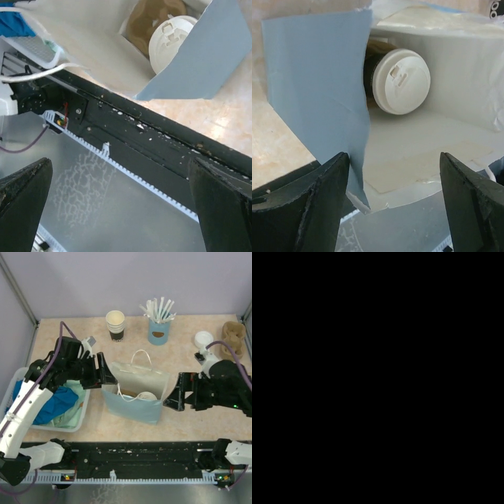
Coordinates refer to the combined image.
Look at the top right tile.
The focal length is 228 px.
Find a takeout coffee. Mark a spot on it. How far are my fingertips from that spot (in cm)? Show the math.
Where the fingertips would meet: at (393, 155), depth ≈ 14.9 cm
Takeout coffee: at (402, 81), depth ≈ 30.0 cm
Ahead = object depth - fingertip depth = 30.0 - 14.9 = 15.1 cm
Right of the fingertips ≈ 1.1 cm
Down from the fingertips ≈ -7.8 cm
Straight-line distance = √(ahead² + right² + down²) = √(15.1² + 1.1² + (-7.8)²) = 17.0 cm
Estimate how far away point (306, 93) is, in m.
0.192
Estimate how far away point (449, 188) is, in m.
0.120
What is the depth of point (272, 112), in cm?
33.3
